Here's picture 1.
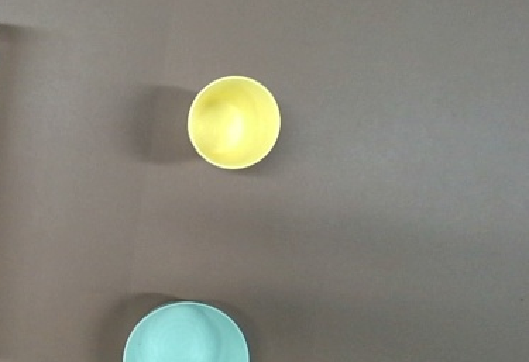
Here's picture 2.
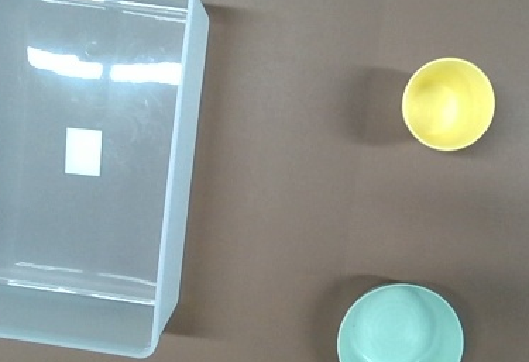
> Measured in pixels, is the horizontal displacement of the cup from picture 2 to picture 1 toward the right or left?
left
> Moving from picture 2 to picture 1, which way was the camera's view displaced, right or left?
right
